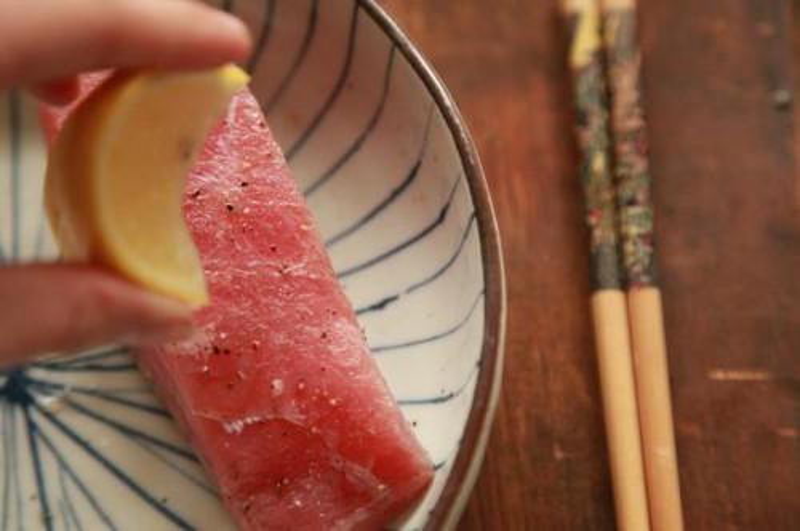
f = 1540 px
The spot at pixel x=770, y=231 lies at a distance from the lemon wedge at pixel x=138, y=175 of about 0.233 meters.
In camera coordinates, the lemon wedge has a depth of 0.351 meters.
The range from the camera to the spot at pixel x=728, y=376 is 0.478 meters.
